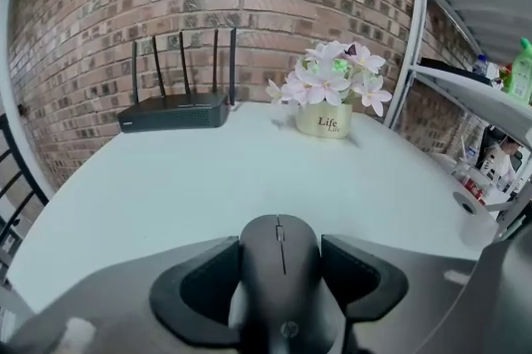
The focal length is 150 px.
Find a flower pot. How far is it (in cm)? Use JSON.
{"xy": [322, 119], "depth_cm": 28.9}
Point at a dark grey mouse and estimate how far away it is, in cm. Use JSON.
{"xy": [289, 265], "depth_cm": 8.0}
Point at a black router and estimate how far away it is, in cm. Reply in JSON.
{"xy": [190, 110], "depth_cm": 26.6}
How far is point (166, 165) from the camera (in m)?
0.187
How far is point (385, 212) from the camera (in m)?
0.157
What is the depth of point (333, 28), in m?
0.393
